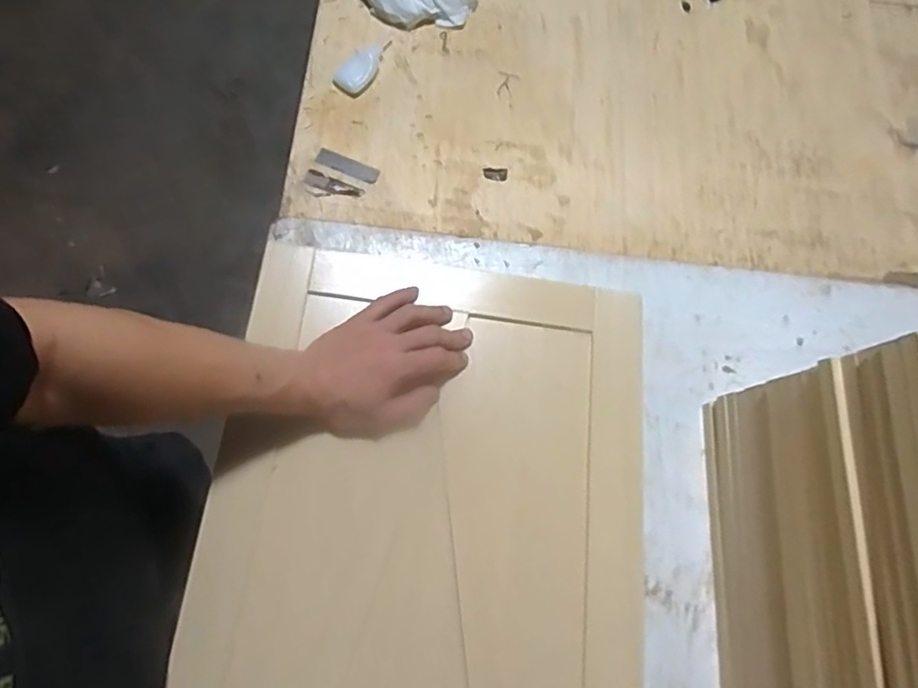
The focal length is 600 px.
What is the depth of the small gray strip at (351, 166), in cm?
72.1
